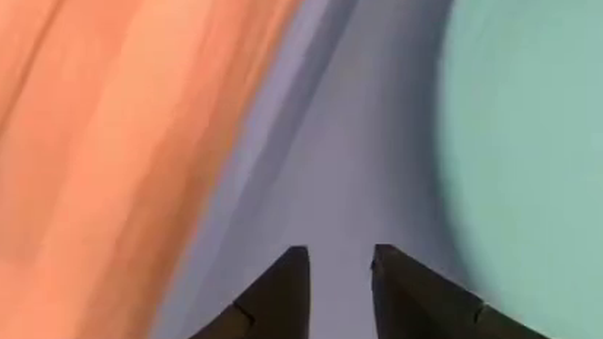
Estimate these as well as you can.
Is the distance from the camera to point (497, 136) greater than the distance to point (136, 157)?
Yes.
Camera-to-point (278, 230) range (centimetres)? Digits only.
17.7
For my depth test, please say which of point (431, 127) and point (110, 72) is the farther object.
point (431, 127)
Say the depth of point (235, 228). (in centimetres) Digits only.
17.3
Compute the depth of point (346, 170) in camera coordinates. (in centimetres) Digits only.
18.4
